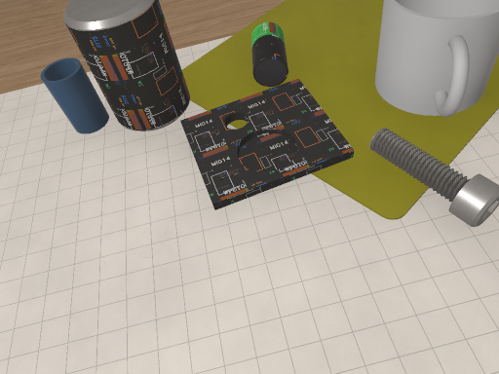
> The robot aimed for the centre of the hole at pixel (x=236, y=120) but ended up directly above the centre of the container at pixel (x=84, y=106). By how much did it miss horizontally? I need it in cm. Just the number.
15.2
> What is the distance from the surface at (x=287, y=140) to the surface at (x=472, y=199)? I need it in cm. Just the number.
14.6
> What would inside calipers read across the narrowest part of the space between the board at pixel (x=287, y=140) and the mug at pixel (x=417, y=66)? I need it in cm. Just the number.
5.6
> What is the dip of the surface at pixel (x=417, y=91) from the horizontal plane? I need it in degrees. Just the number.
90
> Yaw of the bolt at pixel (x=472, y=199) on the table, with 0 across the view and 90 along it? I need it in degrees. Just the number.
52
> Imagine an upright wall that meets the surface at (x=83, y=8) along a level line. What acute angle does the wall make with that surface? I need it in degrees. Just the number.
90
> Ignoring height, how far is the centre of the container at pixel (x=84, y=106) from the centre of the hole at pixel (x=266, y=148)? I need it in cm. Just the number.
18.8
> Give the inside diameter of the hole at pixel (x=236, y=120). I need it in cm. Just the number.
2.2
